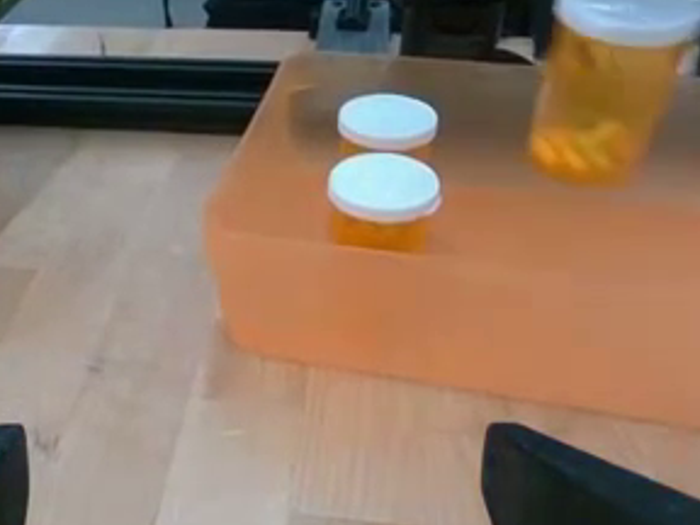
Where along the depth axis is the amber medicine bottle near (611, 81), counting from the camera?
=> 28.8 cm
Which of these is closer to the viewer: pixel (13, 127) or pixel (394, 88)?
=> pixel (394, 88)
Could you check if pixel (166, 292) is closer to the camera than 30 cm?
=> no
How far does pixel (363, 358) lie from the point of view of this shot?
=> 32.8 cm
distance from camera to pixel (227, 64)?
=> 54.2 cm
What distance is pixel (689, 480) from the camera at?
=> 30.8 cm
